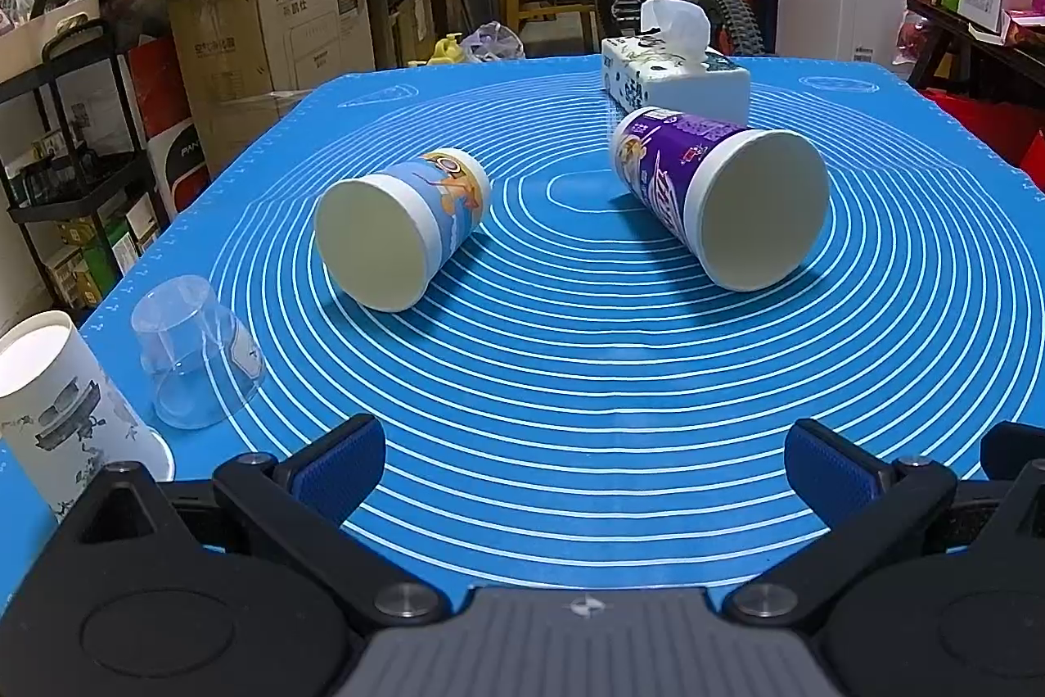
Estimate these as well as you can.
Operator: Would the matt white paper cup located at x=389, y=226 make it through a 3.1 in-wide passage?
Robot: Yes.
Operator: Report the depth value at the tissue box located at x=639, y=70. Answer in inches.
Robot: Maybe 17.9 in.
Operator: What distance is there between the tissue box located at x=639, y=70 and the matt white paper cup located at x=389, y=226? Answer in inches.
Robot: About 10.4 in, straight-line.
